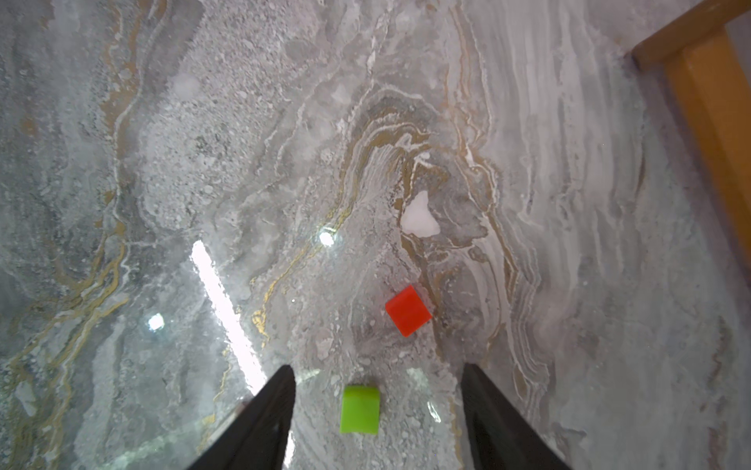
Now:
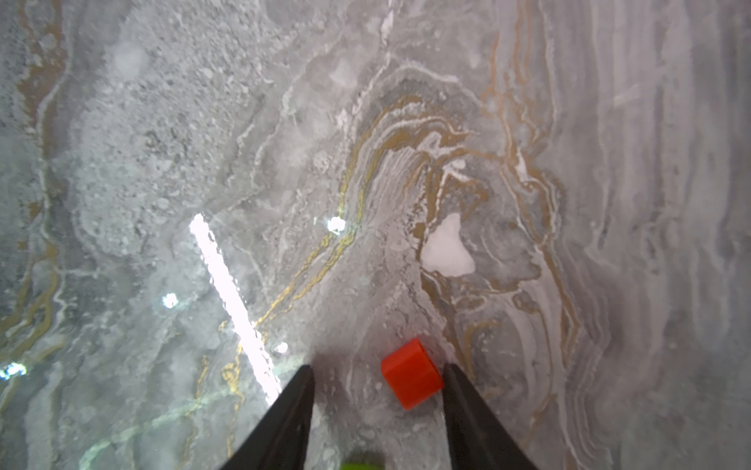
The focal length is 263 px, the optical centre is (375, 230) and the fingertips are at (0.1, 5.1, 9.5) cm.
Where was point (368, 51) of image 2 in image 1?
[358, 78]
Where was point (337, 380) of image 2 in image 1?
[340, 320]
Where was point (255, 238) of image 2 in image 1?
[278, 213]
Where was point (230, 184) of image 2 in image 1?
[259, 174]
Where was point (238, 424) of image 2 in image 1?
[264, 359]
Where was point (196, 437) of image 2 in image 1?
[231, 371]
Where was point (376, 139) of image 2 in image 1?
[365, 139]
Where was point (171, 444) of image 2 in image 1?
[211, 378]
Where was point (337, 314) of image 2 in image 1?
[340, 268]
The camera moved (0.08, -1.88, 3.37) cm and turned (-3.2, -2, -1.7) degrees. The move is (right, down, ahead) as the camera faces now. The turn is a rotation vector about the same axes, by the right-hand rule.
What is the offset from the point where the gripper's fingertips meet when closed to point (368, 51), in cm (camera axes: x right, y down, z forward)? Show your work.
Same point in image 1: (358, 78)
Lens distortion: small
Corrected for the turn = (358, 78) rotated by (3.2, 2, 1.7) degrees = (372, 58)
Parallax in y = 58 - 51 = 7 px, too small to triangulate
Depth by eye ≈ 8.9 cm
Right of the camera ≈ -0.2 cm
Down from the camera ≈ -5.7 cm
From the fingertips = (right, down, depth) - fingertips = (-0.2, -5.7, 8.9) - (0.1, 5.1, 9.5) = (-0.3, -10.8, -0.6) cm
Between the fingers? no
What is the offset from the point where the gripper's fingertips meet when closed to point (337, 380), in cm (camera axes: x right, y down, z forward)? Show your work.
Same point in image 1: (340, 320)
Lens distortion: small
Corrected for the turn = (340, 320) rotated by (3.2, 2, 1.7) degrees = (347, 303)
Parallax in y = 303 - 380 = -77 px
Pixels from centre = 303 - 230 = 73 px
Depth = (focal length * move down - pixels from centre * move ahead) / parallax = (263 * (-1.88) - 73 * 3.37) / (-77) = (-494.44 - 246.01) / (-77) = -740.45 / (-77) = 9.6 cm
Right of the camera ≈ -1.4 cm
Down from the camera ≈ 5.1 cm
From the fingertips = (right, down, depth) - fingertips = (-1.4, 5.1, 9.6) - (0.1, 5.1, 9.5) = (-1.5, 0.0, 0.1) cm
Between the fingers? yes
